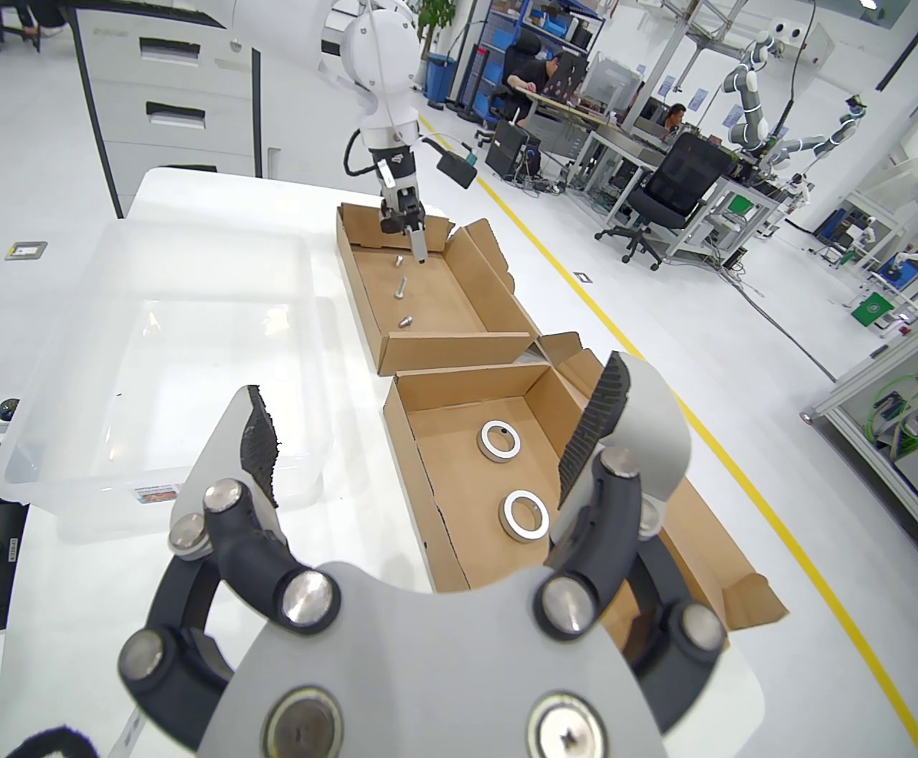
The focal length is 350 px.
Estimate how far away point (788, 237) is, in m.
4.994
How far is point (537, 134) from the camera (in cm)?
372.8
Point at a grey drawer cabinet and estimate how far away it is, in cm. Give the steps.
Pixel: (180, 100)
Edges: (90, 113), (256, 75)
Span in pixels = √((256 - 90)² + (113 - 75)²) = 170 px
Physical span ≈ 39.2 cm
Depth = focal length × physical span / span in pixels = 350 × 39.2 / 170 = 80.7 cm
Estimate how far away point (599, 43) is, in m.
4.550
